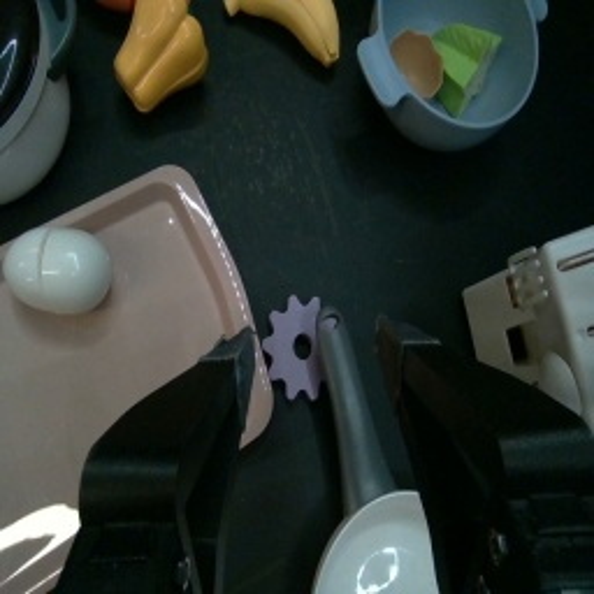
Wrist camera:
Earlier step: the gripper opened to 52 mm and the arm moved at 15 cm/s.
Prompt: Pick the nearer of the surface at (52, 267) and the surface at (444, 312).
Response: the surface at (52, 267)

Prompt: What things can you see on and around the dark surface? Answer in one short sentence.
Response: There is a pink tray with a white egg-shaped object, a purple gear, a grey-handled utensil, a blue bowl with toy pieces in it, a toy banana, a yellow-orange toy pepper, a pot and a white plastic device.

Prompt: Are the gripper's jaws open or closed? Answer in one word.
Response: Open

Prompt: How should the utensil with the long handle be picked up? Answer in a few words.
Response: Grip it across the grey handle.

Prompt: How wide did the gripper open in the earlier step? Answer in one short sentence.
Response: The gripper opened to 52 mm.

Prompt: What's the spatial distance between the surface at (261, 200) and the point at (351, 442) in millimeters?
Response: 141 mm

